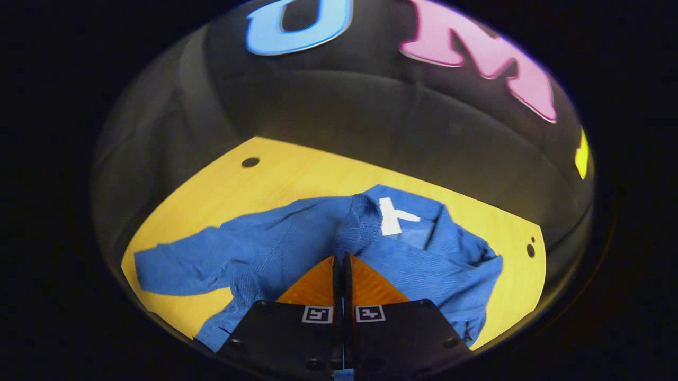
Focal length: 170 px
(1) Given point [350, 272] and point [432, 170], return the one closer to the camera.
Solution: point [350, 272]
(2) Depth estimate for point [226, 123], please. No need to be exact.
Solution: 45 centimeters
(3) Depth ordering question: point [212, 214] in front of point [272, 175] relative to the camera? Write 1 for yes and 0 for no.
Solution: 1
